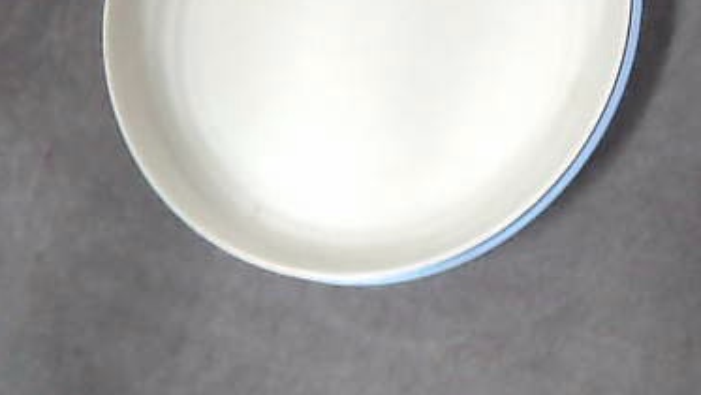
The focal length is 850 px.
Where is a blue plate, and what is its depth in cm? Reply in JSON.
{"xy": [621, 46], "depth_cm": 30.4}
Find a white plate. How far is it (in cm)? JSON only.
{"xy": [365, 46], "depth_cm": 34.5}
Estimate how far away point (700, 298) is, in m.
0.302
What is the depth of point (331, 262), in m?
0.325
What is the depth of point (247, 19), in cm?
36.0
